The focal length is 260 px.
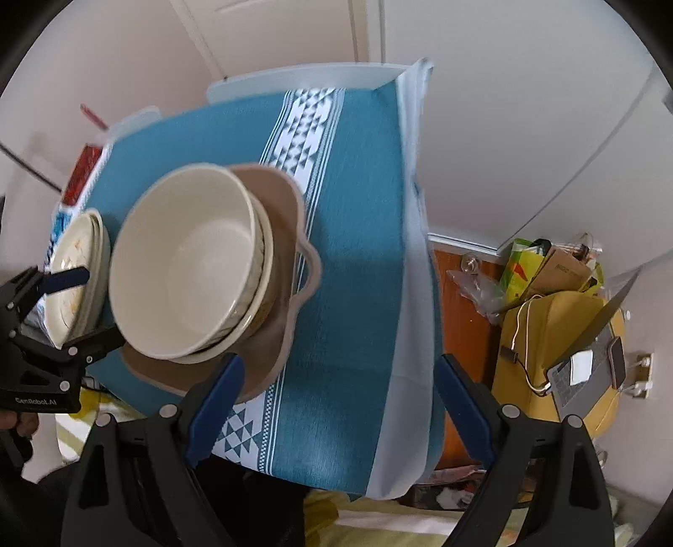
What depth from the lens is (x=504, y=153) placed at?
39.5 centimetres

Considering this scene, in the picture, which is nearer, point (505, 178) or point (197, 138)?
point (197, 138)

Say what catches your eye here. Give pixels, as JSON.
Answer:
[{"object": "chair", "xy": [559, 336]}, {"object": "laptop", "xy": [589, 366]}]

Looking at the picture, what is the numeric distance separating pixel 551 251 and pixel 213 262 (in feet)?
2.626

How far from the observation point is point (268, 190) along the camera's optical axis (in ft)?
0.483

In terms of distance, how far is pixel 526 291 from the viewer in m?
0.652

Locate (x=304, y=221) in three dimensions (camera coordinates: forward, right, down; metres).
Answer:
(0.135, -0.018, -0.035)

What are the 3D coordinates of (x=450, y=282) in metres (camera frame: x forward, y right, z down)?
(0.886, 0.412, -0.016)

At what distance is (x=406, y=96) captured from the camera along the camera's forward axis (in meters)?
0.182

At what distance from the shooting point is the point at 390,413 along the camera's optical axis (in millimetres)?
155

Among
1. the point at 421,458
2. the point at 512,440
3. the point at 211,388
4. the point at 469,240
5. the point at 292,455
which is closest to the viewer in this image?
the point at 512,440

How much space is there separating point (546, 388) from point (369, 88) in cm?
62.0

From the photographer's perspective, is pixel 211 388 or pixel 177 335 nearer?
pixel 211 388

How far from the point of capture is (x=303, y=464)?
15.4 centimetres

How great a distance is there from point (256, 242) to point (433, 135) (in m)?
0.487

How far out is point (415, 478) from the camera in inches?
5.14

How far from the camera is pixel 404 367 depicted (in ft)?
0.528

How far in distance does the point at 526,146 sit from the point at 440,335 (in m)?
0.477
